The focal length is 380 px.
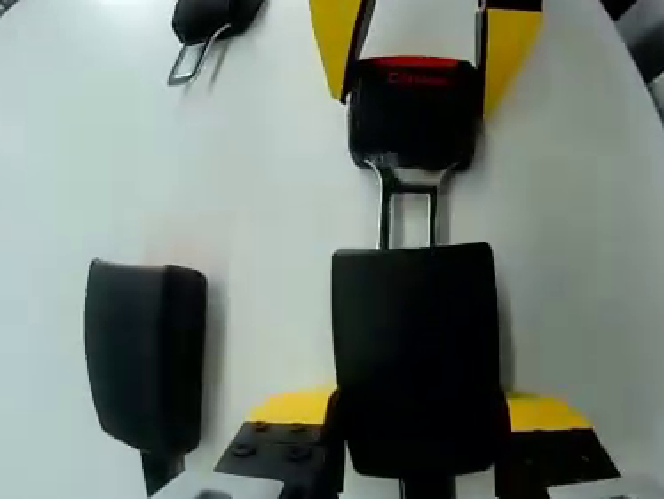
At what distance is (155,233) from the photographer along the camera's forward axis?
167 millimetres

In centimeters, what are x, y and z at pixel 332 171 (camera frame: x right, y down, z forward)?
(0.0, -3.2, 15.4)

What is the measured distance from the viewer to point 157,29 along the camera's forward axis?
0.700 feet

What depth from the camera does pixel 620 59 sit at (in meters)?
0.136

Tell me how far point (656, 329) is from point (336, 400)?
127mm

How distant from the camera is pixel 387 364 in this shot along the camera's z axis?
0.103 metres

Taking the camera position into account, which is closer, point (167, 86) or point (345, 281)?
point (345, 281)

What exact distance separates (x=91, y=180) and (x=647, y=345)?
0.952ft

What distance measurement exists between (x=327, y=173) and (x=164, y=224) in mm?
83

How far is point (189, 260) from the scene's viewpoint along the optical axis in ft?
0.522

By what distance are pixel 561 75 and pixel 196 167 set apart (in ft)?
0.600

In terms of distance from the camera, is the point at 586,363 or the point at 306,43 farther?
the point at 306,43

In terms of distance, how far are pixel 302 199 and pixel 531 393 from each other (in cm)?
11.7

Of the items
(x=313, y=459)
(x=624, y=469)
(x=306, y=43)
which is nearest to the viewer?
(x=313, y=459)

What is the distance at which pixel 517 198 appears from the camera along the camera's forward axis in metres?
0.134

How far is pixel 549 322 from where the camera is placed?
12.1 cm

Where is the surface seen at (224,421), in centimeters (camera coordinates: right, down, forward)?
(-4.7, 7.0, 14.0)

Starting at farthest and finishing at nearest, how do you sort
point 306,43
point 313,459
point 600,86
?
point 306,43
point 600,86
point 313,459

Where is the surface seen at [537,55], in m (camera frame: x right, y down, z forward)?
(0.098, -0.095, 0.147)

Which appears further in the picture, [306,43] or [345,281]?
[306,43]

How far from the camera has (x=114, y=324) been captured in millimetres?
125

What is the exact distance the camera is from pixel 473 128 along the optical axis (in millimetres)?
130

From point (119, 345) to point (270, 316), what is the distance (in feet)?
0.204
